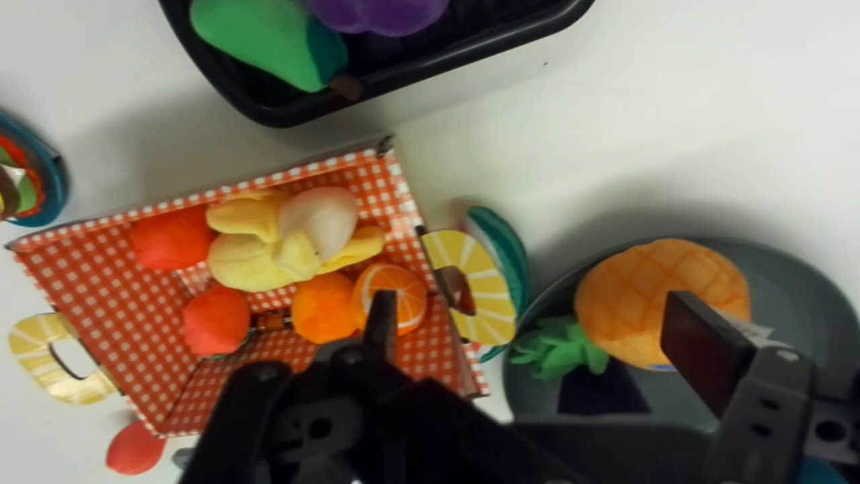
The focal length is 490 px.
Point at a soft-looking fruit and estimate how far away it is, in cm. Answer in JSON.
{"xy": [619, 304], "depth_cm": 29.3}
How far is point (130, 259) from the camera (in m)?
0.379
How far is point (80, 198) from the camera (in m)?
0.409
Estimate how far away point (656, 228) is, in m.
0.359
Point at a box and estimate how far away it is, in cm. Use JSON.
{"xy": [121, 301], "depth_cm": 37.1}
